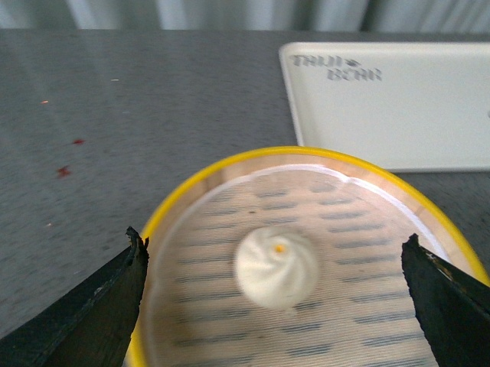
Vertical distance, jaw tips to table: 14 centimetres
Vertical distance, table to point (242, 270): 3 centimetres
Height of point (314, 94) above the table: 0 centimetres
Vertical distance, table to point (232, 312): 2 centimetres
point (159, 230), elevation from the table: 5 centimetres
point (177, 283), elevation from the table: 3 centimetres
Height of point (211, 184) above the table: 5 centimetres
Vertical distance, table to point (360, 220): 2 centimetres
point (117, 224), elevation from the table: 0 centimetres
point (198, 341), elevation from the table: 2 centimetres
